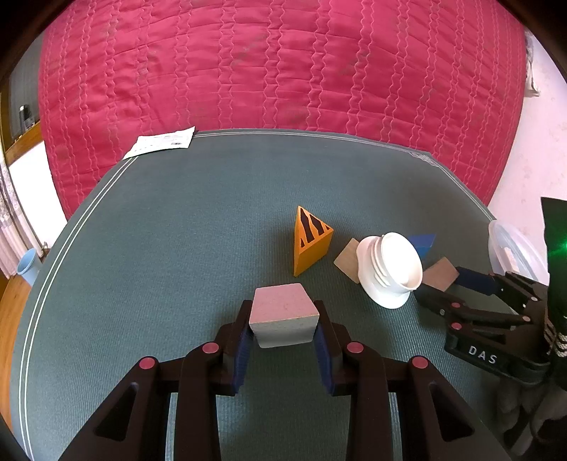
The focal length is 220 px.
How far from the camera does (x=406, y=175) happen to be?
347mm

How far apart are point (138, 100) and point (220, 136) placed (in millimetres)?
248

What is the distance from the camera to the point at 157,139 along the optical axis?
0.366 m

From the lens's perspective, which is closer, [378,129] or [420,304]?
[420,304]

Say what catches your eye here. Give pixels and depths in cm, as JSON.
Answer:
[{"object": "pink block", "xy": [282, 317], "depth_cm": 9.5}, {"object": "white paper", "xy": [161, 142], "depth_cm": 35.6}, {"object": "orange triangular block", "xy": [310, 239], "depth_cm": 16.1}, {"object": "green mat", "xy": [177, 231], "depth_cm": 19.9}, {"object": "red quilt", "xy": [284, 64], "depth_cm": 34.3}]

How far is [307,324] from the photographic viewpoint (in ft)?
0.319

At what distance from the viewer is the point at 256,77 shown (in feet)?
1.178

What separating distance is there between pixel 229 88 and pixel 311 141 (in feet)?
0.725

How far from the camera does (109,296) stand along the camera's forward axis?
0.139 meters

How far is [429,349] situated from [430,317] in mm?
31

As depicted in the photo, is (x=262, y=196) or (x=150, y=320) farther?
(x=262, y=196)

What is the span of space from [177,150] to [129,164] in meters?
0.096

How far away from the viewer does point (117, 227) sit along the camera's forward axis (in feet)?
0.639

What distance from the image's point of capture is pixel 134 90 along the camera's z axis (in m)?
0.313

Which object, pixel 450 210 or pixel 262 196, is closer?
pixel 262 196

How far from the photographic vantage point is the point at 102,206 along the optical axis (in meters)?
0.219

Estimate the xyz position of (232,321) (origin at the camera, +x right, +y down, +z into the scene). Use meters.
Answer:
(-0.037, 0.050, 0.143)

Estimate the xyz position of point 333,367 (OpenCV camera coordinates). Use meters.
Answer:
(0.017, 0.042, 0.068)
